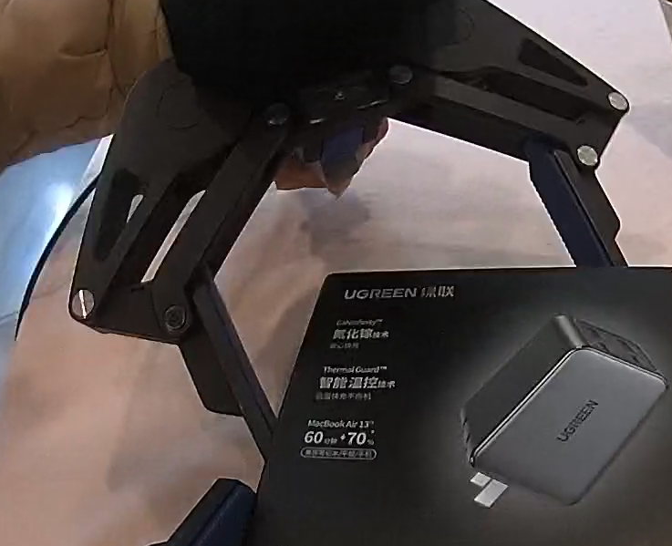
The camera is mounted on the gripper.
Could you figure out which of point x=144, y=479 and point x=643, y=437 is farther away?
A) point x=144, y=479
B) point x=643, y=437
A
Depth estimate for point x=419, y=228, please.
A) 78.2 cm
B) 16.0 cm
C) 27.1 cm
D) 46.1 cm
C
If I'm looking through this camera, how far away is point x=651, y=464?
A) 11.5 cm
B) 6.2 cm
A
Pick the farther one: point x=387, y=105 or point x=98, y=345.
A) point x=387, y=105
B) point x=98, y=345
B
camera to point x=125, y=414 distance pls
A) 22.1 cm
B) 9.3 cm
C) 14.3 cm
A
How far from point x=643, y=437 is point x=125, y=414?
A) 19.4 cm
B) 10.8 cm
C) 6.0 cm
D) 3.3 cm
A
